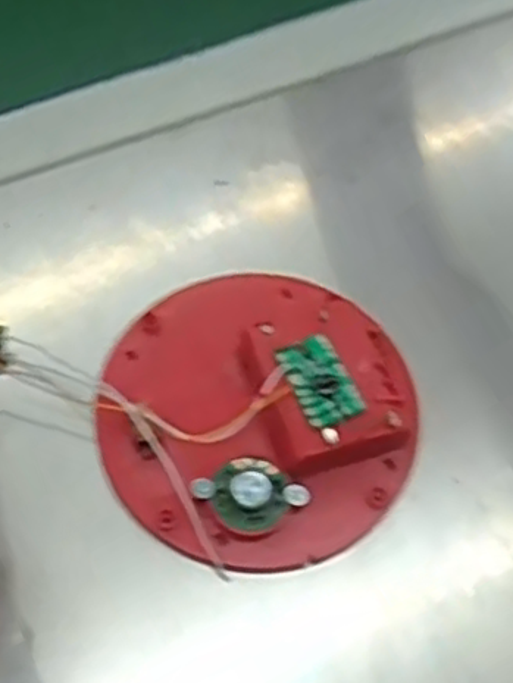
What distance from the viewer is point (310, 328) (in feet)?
1.141

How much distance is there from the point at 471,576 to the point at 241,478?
8.9 centimetres

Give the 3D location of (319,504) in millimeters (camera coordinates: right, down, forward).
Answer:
(23, 60, 325)

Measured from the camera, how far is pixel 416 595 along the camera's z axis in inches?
12.41

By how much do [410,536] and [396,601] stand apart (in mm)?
25

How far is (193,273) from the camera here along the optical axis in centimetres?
38.2

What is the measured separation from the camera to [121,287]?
381mm

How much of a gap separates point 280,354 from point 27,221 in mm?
139

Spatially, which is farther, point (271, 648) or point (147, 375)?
point (147, 375)

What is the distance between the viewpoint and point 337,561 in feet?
1.052

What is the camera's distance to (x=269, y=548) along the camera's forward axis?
318 mm

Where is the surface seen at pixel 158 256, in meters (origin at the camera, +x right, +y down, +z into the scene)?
(-0.043, -0.036, 0.388)

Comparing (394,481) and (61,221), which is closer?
(394,481)

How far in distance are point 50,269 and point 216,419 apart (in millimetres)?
105

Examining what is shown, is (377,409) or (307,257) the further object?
(307,257)

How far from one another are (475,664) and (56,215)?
0.253 metres

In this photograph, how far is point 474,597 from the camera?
1.042 ft

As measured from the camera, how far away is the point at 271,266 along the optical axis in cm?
38.4

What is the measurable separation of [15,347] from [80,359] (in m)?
0.026

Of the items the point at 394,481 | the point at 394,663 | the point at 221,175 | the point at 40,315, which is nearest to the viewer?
the point at 394,663

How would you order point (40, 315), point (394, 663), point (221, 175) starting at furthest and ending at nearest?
point (221, 175) → point (40, 315) → point (394, 663)

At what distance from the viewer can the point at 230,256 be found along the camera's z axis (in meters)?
0.387

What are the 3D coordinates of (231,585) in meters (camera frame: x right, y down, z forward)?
(-0.009, 0.088, 0.317)
